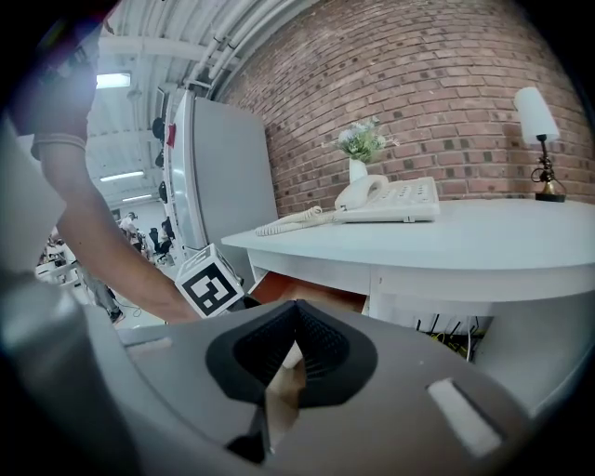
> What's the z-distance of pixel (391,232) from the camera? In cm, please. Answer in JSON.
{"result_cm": 13.5}
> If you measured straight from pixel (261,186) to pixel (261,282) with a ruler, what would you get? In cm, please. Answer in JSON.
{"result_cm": 67.8}
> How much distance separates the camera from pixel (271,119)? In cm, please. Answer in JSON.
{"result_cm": 89.6}
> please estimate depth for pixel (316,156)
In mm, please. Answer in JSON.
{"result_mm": 764}
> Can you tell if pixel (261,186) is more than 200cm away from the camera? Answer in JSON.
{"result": false}
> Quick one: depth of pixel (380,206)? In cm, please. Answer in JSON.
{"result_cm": 18.9}
